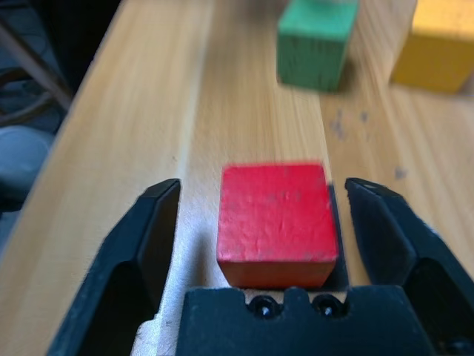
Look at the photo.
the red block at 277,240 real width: 4.0 centimetres
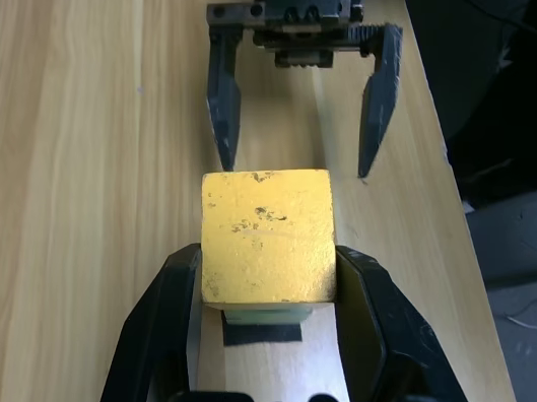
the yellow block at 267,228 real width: 3.6 centimetres
